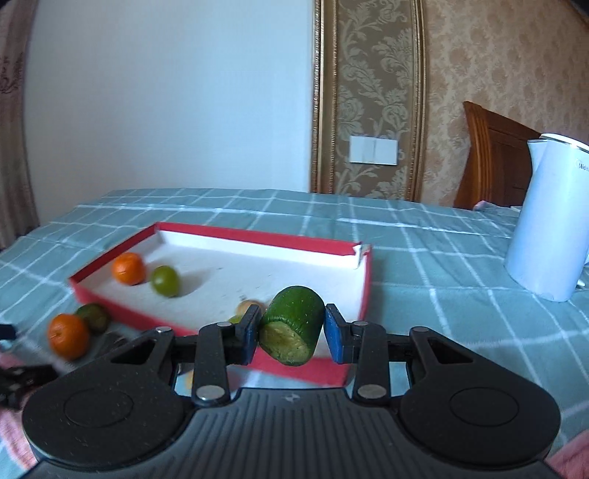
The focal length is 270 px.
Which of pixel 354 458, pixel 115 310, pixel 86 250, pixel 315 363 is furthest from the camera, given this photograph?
pixel 86 250

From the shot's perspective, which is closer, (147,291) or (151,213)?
(147,291)

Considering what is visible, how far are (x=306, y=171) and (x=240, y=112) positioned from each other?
30.0 centimetres

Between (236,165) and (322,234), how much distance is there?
22.68 inches

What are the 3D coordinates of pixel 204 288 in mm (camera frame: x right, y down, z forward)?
(-99, 49, 298)

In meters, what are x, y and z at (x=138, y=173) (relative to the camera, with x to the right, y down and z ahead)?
(-0.560, -0.263, 0.869)

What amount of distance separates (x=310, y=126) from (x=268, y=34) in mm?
369

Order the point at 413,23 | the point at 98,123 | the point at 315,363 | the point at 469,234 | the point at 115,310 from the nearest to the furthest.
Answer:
the point at 315,363 < the point at 115,310 < the point at 469,234 < the point at 413,23 < the point at 98,123

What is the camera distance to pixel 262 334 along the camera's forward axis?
117 mm

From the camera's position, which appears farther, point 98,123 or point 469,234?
point 98,123

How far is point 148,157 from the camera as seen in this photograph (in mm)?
851

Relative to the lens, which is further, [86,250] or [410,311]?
[86,250]

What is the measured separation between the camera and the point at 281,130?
86.9 centimetres

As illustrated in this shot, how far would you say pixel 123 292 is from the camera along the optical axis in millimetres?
280

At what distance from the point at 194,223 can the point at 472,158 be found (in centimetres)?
99.3

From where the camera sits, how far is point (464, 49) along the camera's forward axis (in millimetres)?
740

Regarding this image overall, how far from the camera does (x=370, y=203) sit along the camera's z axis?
1.997 feet

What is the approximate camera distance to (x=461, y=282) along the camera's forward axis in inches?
12.41

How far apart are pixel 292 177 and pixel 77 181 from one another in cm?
87.2

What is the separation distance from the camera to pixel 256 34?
2.349 ft

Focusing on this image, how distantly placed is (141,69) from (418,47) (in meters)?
0.970

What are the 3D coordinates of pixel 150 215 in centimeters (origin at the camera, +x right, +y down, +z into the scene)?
(-29.7, -6.3, 52.2)

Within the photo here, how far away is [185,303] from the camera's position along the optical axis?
0.896 ft
